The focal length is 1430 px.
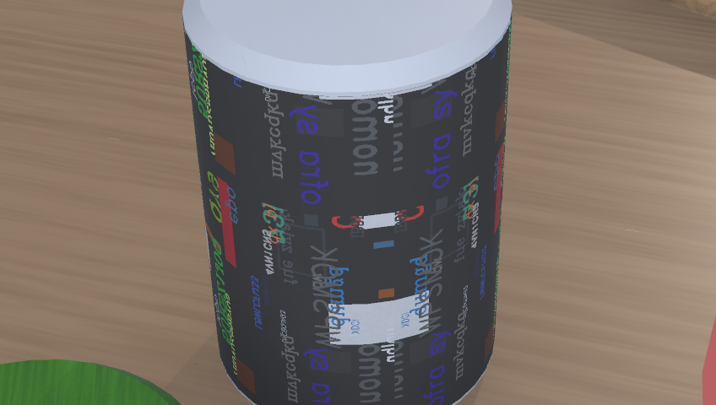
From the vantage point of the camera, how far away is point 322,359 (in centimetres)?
34.1

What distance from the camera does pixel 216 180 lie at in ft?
1.07

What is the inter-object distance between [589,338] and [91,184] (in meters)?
0.16

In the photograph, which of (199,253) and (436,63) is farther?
(199,253)

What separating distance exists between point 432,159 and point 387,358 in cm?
5.7

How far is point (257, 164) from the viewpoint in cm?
31.1

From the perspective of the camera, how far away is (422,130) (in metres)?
0.30

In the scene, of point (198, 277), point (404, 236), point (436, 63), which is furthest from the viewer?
point (198, 277)

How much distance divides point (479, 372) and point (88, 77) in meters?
0.20

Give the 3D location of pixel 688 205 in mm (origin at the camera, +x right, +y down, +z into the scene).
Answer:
(100, 1, 432)

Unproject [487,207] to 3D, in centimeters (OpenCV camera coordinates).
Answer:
(3.0, 0.1, 33.5)

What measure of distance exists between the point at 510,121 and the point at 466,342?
0.436 ft

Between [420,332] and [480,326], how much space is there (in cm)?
2.3

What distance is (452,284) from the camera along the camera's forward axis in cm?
33.6

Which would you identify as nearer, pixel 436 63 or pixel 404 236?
pixel 436 63

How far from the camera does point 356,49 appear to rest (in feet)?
0.98

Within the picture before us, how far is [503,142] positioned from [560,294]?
8.1 centimetres

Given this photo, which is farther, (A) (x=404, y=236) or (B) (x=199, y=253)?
(B) (x=199, y=253)

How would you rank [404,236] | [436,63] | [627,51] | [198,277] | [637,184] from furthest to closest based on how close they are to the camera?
1. [627,51]
2. [637,184]
3. [198,277]
4. [404,236]
5. [436,63]

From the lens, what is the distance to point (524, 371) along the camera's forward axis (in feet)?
1.24

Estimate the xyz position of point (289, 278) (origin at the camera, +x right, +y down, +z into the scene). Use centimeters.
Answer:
(-1.6, 1.8, 32.8)

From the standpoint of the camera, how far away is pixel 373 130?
29.9cm

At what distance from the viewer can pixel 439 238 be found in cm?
32.4
